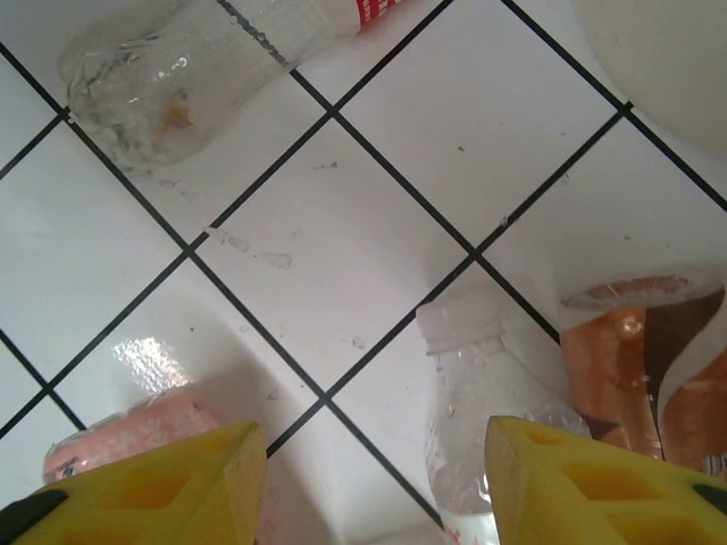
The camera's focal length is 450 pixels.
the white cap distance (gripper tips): 13 centimeters.
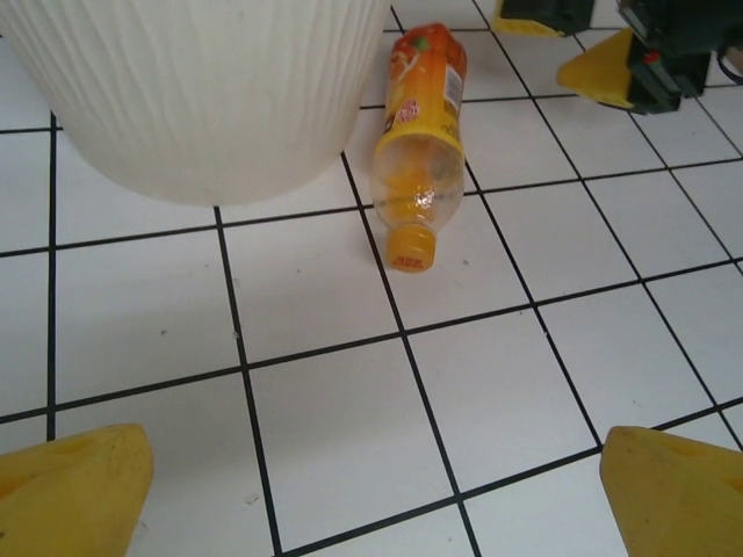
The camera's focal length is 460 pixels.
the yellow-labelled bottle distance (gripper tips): 24 centimeters.
